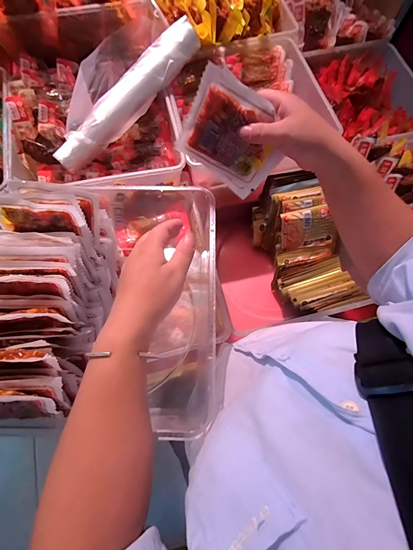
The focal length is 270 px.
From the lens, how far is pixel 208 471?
0.196 m

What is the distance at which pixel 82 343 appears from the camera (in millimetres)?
355

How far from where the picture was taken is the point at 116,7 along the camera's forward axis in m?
0.489

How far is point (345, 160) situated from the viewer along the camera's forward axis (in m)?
0.280

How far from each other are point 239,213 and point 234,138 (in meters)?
0.319

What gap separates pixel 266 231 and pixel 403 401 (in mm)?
454

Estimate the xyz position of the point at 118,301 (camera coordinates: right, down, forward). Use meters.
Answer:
(-0.079, 0.024, 0.240)

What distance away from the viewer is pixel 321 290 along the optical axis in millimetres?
496

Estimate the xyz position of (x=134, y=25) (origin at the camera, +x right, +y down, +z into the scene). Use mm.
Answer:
(-139, -481, 519)

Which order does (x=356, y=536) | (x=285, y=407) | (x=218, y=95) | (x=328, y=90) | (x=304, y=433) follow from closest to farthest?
1. (x=356, y=536)
2. (x=304, y=433)
3. (x=285, y=407)
4. (x=218, y=95)
5. (x=328, y=90)

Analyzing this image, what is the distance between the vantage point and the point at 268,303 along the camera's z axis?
23.52 inches

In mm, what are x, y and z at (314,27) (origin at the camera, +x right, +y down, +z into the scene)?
(257, -589, 640)

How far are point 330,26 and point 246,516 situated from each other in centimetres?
93.5

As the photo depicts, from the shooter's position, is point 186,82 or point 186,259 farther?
point 186,82

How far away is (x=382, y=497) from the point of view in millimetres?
144

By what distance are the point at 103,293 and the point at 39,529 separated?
10.29 inches

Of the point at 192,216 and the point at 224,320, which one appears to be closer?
the point at 224,320

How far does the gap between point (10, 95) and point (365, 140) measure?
662 millimetres

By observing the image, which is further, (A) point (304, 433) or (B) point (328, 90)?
(B) point (328, 90)

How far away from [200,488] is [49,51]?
735 millimetres

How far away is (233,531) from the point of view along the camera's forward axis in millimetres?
157

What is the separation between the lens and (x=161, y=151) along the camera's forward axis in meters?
0.552

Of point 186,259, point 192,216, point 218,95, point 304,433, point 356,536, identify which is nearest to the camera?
point 356,536
